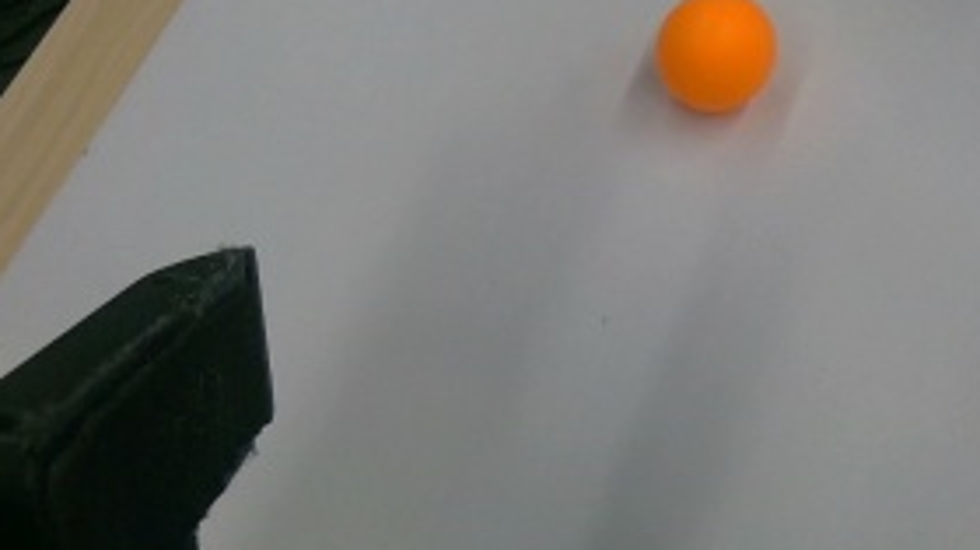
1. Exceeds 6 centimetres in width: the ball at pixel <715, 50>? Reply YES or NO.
NO.
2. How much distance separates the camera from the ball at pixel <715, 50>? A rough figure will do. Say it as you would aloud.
Twenty-four centimetres.
